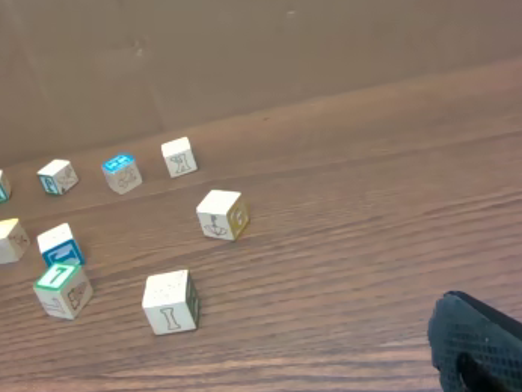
For the fingertips to be even with the white cube seen at column 169, row 300, the arm must advance 0.18 m.
Relative to the gripper, the white cube seen at column 169, row 300 is on the left.
